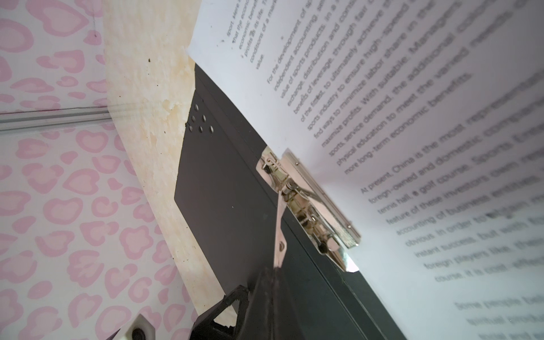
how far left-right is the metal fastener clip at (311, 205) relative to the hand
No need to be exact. 3 cm right.
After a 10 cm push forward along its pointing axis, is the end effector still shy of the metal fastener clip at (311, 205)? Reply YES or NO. NO.
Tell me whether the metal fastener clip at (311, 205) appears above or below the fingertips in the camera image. Above.
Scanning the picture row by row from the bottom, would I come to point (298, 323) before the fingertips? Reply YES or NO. YES.
